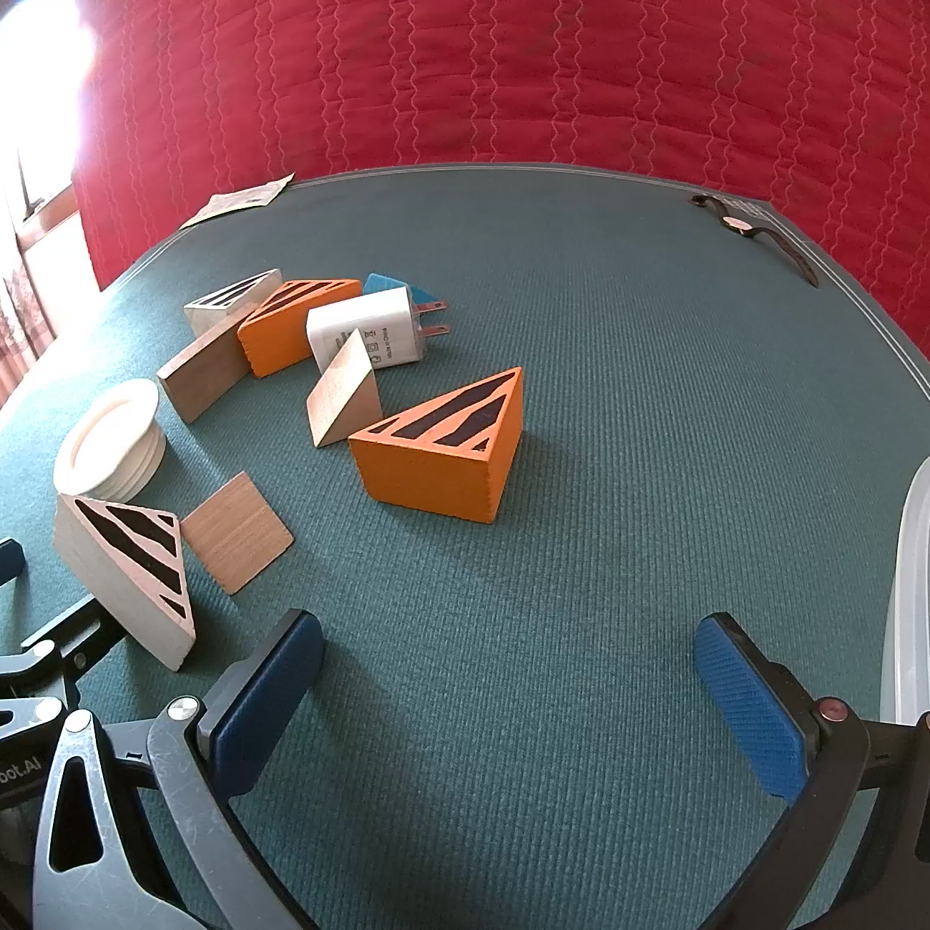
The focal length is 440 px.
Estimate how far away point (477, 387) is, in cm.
12.9
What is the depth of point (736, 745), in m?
0.09
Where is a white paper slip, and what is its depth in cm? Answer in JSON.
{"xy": [261, 195], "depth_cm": 39.9}
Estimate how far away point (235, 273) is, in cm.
26.2
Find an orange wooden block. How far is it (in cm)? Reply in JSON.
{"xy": [443, 456], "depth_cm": 11.4}
